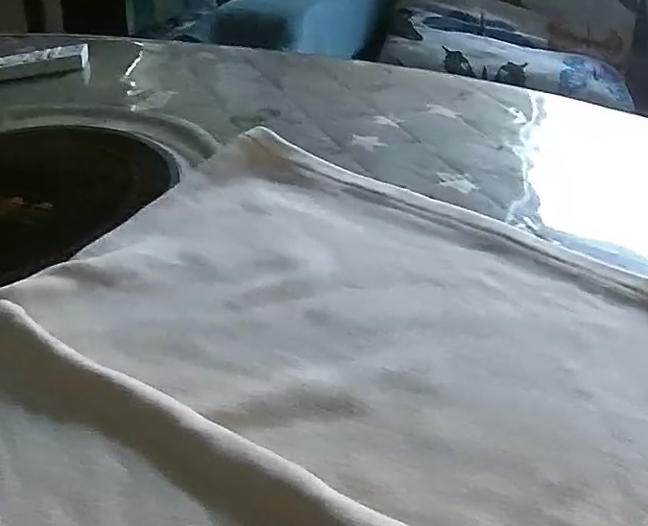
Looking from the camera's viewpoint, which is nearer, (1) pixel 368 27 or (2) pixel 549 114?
(2) pixel 549 114

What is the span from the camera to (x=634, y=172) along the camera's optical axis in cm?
44.8

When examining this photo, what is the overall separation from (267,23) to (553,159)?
3.313 feet

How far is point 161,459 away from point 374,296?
0.411ft

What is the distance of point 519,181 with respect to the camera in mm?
423

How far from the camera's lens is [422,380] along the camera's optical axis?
25.5 centimetres

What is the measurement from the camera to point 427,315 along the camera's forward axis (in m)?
0.291

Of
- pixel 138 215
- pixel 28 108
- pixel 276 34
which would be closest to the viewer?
pixel 138 215

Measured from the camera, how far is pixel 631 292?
313 millimetres

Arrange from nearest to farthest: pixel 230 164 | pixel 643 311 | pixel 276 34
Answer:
pixel 643 311 → pixel 230 164 → pixel 276 34

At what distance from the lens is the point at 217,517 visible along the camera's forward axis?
0.638 ft

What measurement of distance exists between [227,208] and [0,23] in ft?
8.204

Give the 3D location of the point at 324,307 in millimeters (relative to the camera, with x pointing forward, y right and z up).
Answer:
(293, 0, -18)

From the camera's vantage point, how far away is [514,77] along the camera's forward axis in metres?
1.554

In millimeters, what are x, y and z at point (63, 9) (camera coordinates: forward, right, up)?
(2375, -915, 955)

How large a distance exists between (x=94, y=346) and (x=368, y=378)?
106mm

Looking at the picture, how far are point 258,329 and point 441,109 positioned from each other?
0.305 meters

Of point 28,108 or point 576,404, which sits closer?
point 576,404

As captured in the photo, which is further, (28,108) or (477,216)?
(28,108)

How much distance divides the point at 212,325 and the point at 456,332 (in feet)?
0.319

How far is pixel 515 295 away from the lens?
31.0 centimetres

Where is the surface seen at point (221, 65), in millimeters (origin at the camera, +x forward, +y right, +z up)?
(612, -87, 176)

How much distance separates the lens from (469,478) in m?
0.215
